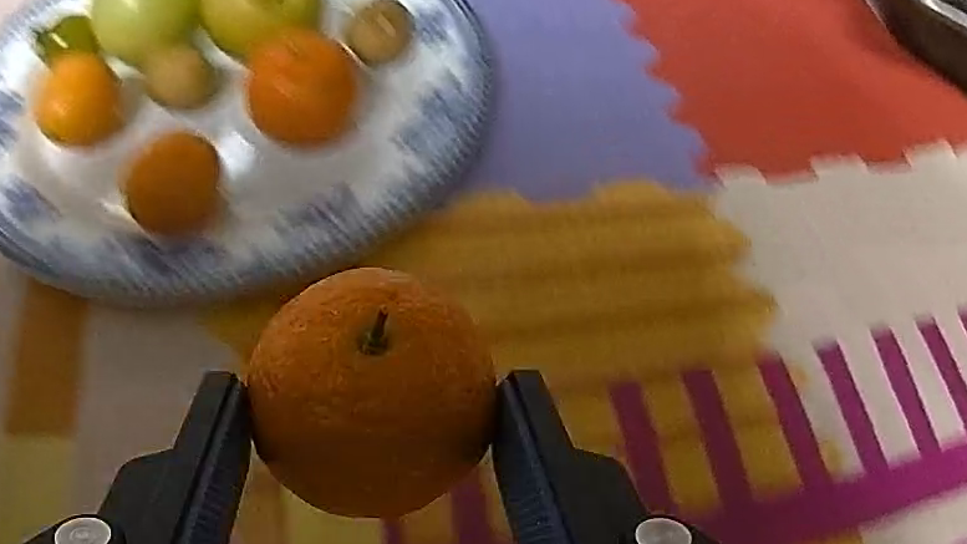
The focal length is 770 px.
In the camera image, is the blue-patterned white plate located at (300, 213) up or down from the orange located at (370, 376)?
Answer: Up.
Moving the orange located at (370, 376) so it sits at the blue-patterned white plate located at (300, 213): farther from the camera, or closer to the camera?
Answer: Farther.
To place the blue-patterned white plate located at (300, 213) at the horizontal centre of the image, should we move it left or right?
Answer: Right.
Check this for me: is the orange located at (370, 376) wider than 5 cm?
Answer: No.
